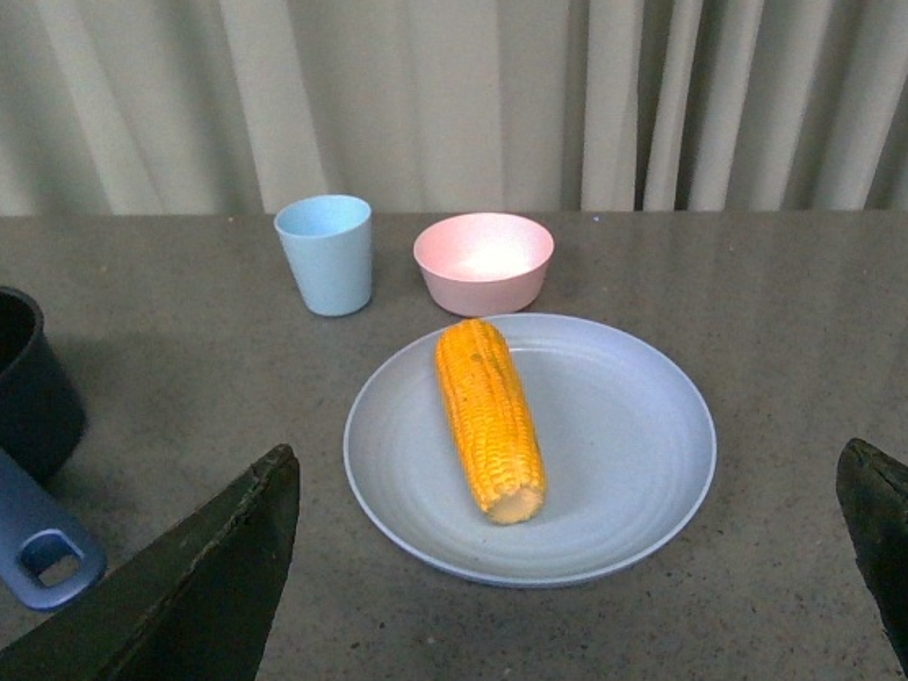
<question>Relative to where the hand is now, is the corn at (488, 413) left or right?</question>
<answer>left</answer>
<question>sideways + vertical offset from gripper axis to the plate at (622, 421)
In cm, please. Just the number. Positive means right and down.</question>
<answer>[6.3, 20.5]</answer>
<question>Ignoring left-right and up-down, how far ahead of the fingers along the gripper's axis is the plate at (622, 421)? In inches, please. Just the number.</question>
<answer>10.2</answer>
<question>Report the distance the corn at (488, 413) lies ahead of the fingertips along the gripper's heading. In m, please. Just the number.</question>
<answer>0.218</answer>
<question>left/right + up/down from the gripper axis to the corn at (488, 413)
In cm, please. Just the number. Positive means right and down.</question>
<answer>[-2.3, 16.5]</answer>
